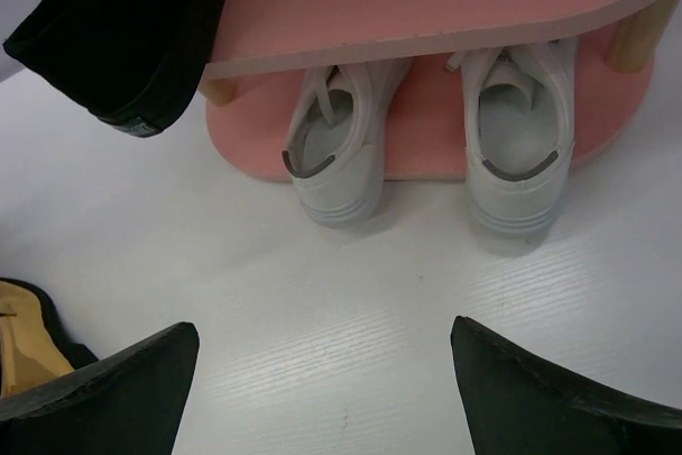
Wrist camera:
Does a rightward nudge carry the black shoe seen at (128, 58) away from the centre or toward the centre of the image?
Toward the centre.

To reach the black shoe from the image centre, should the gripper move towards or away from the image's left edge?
Towards.

